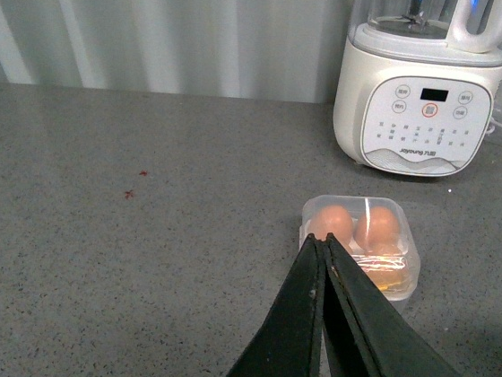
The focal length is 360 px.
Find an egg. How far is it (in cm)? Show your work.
Pixel: (376, 231)
Opposite edges: (355, 235), (398, 222)
Span in the image = √((398 - 355)² + (235 - 222)²) = 45 px
Real span ≈ 4.2 cm
Distance = focal length · real span / span in the image = 360 · 4.2 / 45 = 33.6 cm
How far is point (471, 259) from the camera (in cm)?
37.1
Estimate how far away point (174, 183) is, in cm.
46.1
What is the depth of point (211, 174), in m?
0.482
